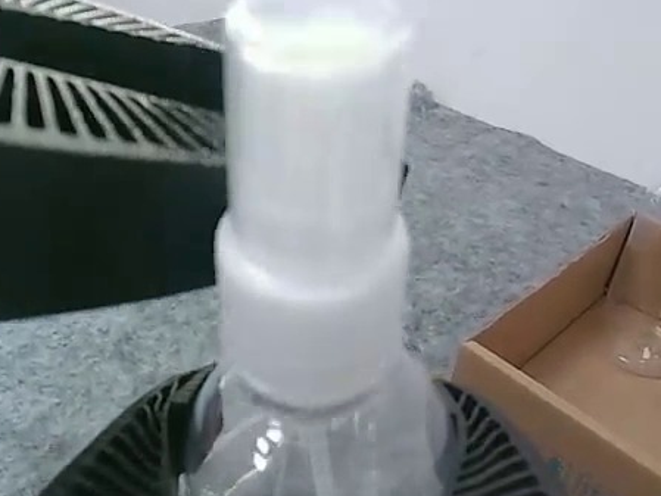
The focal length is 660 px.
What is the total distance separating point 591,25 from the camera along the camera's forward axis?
45.4 cm

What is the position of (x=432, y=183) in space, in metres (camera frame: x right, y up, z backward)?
(0.069, 0.044, -0.450)

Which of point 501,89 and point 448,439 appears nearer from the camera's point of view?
point 448,439

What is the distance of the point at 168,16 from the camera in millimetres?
835

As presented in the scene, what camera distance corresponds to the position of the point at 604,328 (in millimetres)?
331

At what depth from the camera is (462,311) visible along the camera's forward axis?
1.131 feet

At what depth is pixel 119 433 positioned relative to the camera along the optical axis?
0.100m

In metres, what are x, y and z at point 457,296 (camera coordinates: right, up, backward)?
(0.067, -0.026, -0.353)

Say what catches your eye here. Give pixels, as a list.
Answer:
- clear bottle [315, 482]

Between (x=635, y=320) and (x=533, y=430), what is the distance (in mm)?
126

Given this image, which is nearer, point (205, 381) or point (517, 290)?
point (205, 381)

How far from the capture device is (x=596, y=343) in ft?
1.054

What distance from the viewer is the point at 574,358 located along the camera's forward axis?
12.32 inches

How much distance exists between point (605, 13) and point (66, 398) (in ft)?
1.318

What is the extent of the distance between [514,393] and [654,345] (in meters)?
0.119

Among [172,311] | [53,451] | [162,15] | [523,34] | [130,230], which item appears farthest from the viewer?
[162,15]

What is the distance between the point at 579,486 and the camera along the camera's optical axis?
236mm

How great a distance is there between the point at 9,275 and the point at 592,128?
47.2 cm
